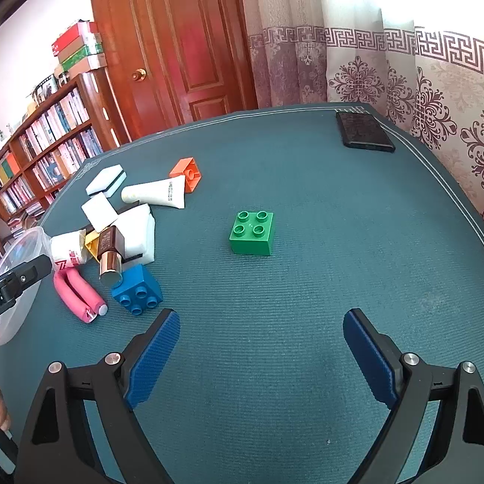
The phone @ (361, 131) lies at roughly 29.8 centimetres from the camera.
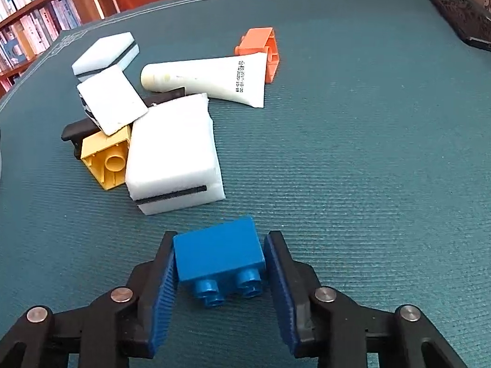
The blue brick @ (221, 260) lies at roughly 9.9 centimetres from the camera.
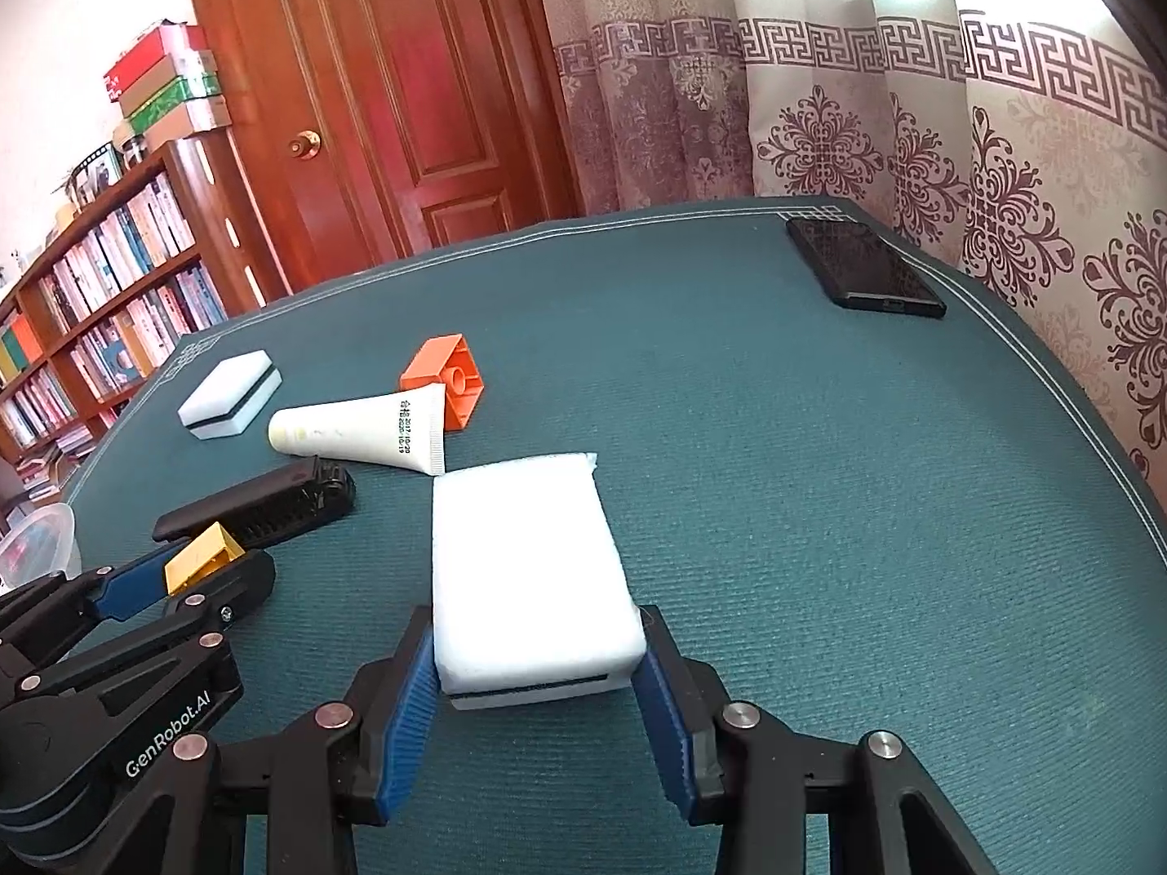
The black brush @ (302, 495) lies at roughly 18.5 centimetres from the camera.
